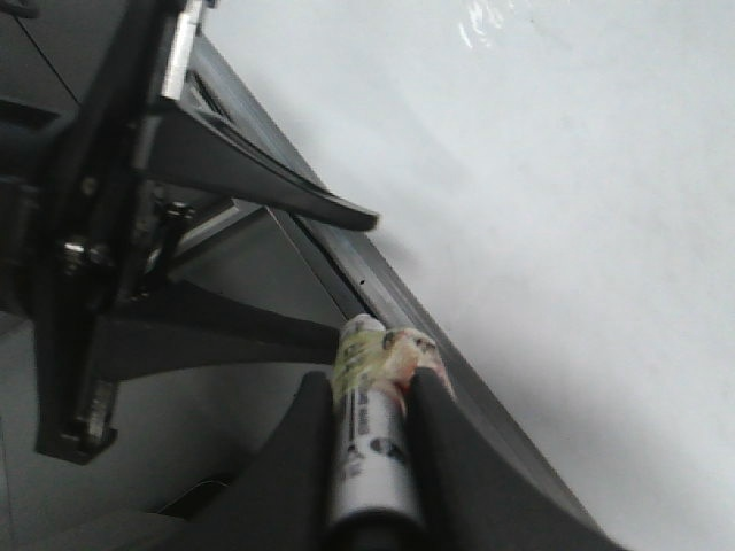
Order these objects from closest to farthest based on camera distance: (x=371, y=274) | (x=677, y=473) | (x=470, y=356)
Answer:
(x=677, y=473)
(x=470, y=356)
(x=371, y=274)

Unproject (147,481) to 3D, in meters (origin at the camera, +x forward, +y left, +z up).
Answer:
(0.953, 0.377, -0.366)

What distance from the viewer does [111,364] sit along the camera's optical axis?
175 mm

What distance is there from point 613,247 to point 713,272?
3.0 cm

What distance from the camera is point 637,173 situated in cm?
18.7

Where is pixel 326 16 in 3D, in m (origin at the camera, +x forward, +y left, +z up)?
(0.272, 0.022, 0.119)

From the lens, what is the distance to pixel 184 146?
16.3 cm

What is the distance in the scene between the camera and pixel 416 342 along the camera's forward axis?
0.126 meters

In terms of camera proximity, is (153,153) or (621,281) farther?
(621,281)

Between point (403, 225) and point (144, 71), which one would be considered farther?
point (403, 225)

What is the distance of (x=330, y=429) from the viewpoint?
0.302 feet

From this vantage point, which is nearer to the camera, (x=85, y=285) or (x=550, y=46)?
(x=85, y=285)

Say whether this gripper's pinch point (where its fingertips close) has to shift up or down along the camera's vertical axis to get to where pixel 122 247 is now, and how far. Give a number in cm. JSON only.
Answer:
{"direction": "up", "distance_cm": 3.7}

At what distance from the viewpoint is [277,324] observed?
0.619ft

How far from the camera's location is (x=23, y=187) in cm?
14.9

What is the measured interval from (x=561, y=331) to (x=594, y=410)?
3.0 cm

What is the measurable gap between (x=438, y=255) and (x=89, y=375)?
0.453ft

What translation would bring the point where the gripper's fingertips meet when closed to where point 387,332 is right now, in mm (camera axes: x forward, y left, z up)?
(15, -3, 16)

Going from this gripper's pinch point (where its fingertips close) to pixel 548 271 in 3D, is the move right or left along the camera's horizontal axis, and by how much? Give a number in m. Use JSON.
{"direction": "right", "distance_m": 0.065}

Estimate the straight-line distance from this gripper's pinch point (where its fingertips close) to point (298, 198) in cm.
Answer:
7.9

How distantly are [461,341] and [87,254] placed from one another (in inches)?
5.66

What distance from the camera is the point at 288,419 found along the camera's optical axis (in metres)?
0.091

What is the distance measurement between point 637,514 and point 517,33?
0.579ft

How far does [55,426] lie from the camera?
0.175 meters

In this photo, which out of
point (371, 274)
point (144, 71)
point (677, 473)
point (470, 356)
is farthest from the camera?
point (371, 274)

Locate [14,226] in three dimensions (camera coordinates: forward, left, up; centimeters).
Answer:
(15.1, 9.5, 1.0)

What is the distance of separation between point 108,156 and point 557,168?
0.149 meters
